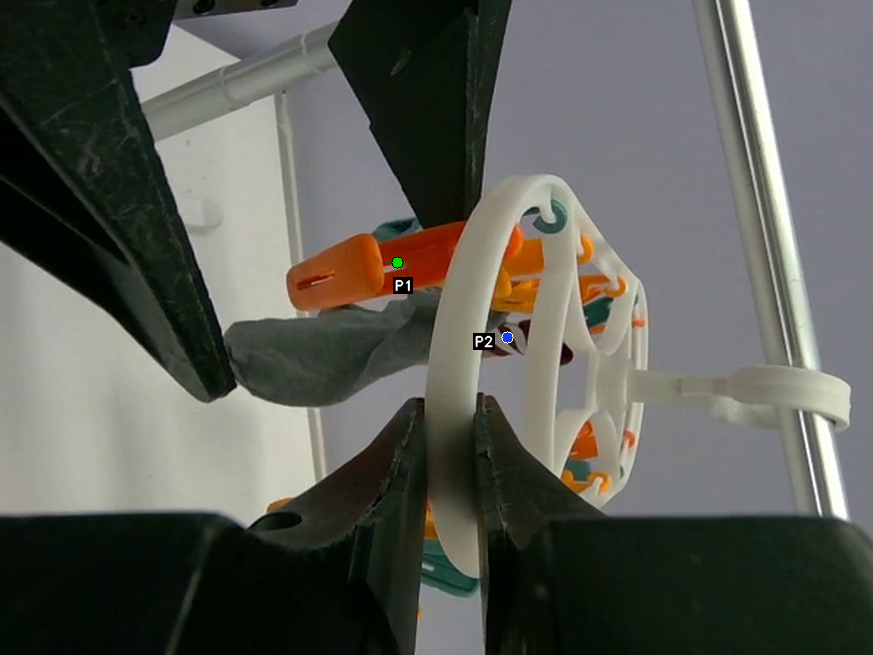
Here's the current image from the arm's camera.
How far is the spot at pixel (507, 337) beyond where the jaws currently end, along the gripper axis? 4.6 cm.
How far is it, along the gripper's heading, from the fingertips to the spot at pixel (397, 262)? 3.3 cm.
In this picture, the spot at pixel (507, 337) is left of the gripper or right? Right.
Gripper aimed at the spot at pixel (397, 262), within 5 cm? Yes.
